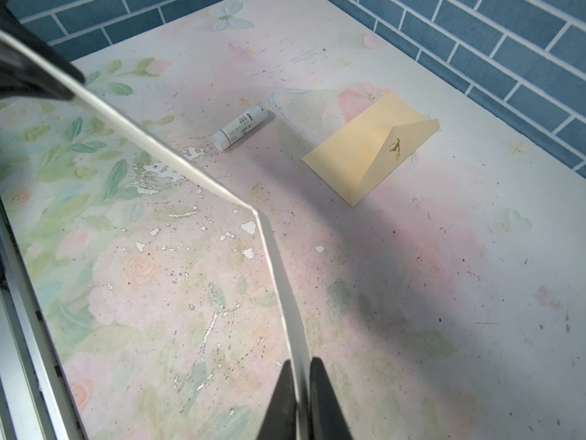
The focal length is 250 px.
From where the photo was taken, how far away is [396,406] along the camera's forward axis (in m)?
0.25

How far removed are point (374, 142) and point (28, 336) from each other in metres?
0.52

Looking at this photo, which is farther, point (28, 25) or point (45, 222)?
point (28, 25)

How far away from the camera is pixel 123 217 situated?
1.151ft

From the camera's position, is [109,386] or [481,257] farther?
[481,257]

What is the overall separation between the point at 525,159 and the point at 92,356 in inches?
25.89

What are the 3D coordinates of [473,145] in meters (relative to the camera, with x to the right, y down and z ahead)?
(0.303, -0.117, 0.411)

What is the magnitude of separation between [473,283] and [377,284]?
0.407ft

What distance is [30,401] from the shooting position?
259mm

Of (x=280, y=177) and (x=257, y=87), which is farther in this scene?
(x=257, y=87)

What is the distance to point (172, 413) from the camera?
9.93 inches

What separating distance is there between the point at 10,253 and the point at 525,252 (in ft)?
2.24

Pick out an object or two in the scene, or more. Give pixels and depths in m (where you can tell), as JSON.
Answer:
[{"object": "bench", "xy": [437, 305], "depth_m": 0.298}, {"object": "small white glue stick", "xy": [241, 127], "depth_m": 0.397}, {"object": "creased cream paper letter", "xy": [282, 281]}, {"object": "pale-yellow triangular-flapped envelope", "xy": [357, 160], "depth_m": 0.395}]

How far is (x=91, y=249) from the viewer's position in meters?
0.33

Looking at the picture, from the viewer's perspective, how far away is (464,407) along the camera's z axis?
0.827 feet

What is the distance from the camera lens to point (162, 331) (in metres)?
0.29

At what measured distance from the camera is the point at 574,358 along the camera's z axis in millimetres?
271

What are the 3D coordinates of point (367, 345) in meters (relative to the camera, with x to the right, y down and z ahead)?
(0.087, 0.136, 0.279)
